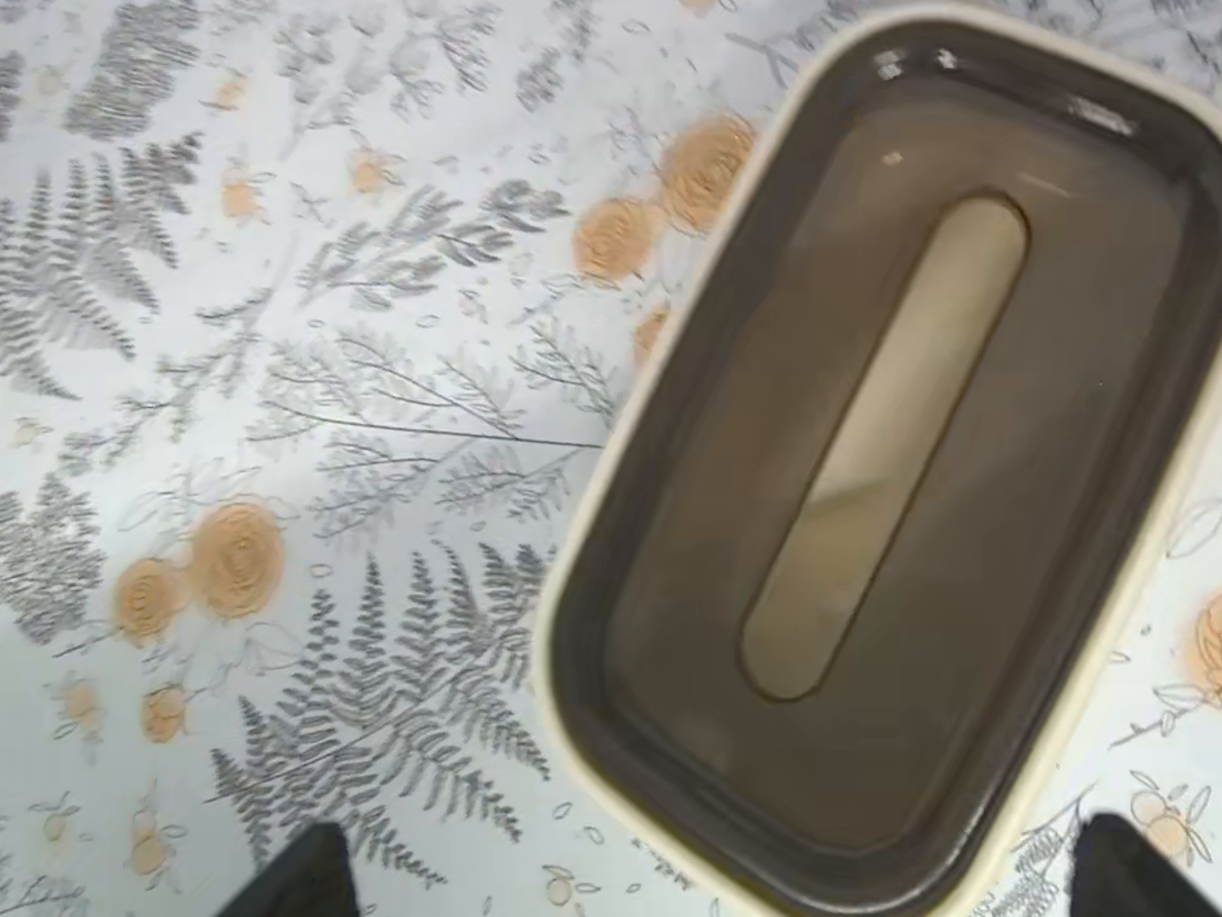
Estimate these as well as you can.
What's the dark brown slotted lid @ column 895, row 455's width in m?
0.109 metres
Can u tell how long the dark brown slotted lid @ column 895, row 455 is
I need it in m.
0.188 metres
